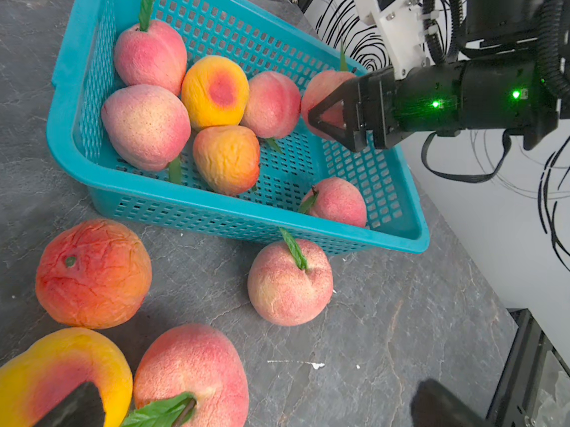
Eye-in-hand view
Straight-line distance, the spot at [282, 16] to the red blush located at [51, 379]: 0.664 metres.
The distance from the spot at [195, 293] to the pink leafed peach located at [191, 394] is 0.105 metres.
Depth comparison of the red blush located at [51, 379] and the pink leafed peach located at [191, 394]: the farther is the pink leafed peach.
